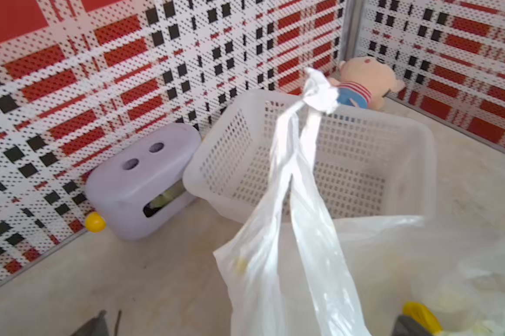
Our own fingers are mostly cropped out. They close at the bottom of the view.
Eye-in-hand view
<question>8 inches forward along the gripper axis — would that still leave it short of the yellow ball near [94, 222]? Answer in JSON.</question>
<answer>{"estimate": true}</answer>
<question>How far must the arm move sideways so the gripper is aligned with the yellow ball near [94, 222]? Report lengths in inches. Answer in JSON. Use signs: + is right.</question>
<answer>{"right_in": -9.5}</answer>
